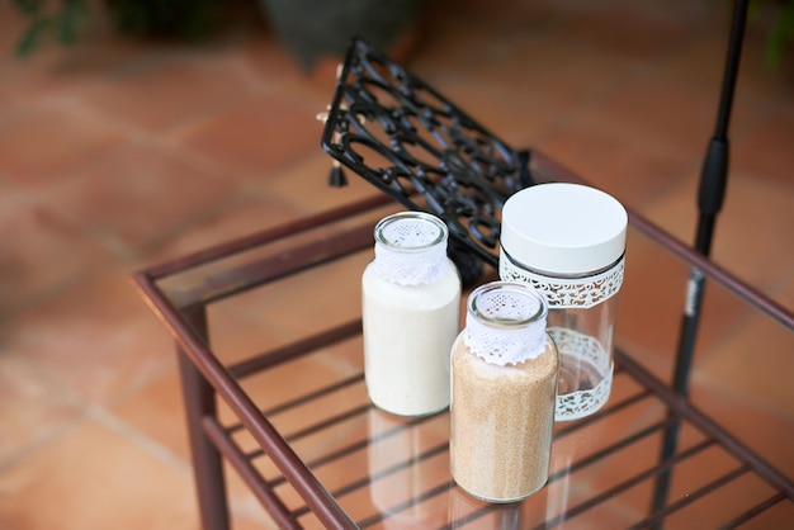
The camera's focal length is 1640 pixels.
Question: Check: the glass jar with white lid seen at (570, 279) nearer than 2 m to camera? Yes or no?
Answer: yes

Question: From the camera, how far is the lace fabric cover seen at (566, 285), in m? Digits only.
Answer: 1.31

Question: From this vantage point, how far off is point (436, 274), in m? Digits only.
Answer: 1.34

Question: What's the length of the vector from the glass bottle with sand seen at (504, 393) to the white plastic lid seen at (563, 228), in m? Digits only.
Answer: 0.14

